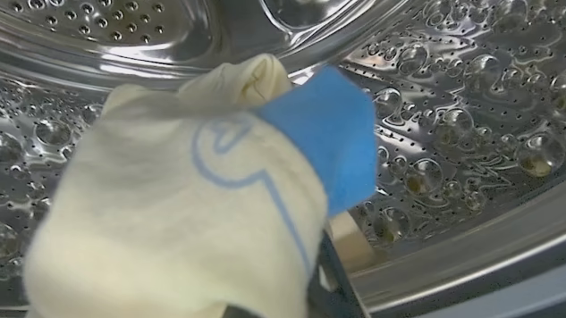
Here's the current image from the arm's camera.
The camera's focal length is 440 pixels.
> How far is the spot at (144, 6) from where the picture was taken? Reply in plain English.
The depth of the spot at (144, 6) is 0.331 metres.
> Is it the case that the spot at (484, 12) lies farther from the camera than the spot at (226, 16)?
no
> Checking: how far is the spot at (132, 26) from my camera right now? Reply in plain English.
From the viewpoint of this photo, the spot at (132, 26) is 0.338 metres away.
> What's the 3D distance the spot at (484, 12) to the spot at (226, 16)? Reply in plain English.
Going straight from the spot at (484, 12) to the spot at (226, 16) covers 0.185 metres.
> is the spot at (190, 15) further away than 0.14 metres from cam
yes
